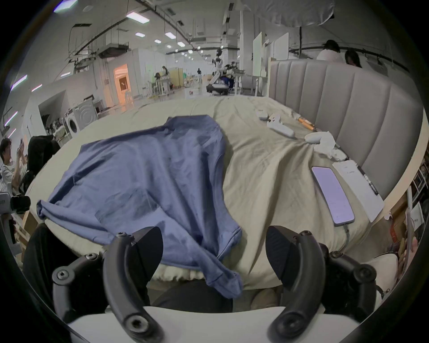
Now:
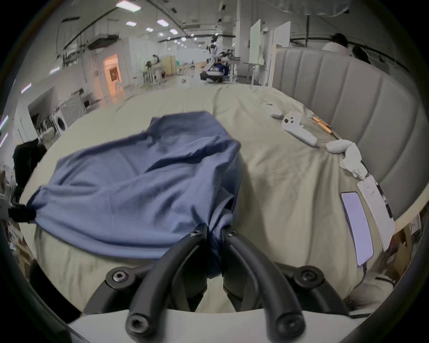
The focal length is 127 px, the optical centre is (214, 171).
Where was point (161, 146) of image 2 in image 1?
[175, 135]
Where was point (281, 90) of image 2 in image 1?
[275, 99]
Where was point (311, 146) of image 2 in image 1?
[288, 137]
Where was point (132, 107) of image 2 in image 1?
[148, 113]
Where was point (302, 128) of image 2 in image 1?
[282, 125]
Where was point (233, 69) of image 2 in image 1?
[238, 82]
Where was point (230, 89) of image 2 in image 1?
[230, 99]
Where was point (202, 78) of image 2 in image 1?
[208, 91]
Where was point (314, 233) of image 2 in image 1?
[282, 187]
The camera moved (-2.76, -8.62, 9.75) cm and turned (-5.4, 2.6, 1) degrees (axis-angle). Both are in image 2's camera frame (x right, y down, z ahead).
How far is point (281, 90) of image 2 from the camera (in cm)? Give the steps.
Match in image 1: (275, 99)
Lens distortion: too large to triangulate
Depth by eye ≈ 66.2 cm
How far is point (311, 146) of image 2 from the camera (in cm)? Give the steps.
Match in image 1: (288, 137)
Lens distortion: too large to triangulate
Depth by eye ≈ 27.6 cm
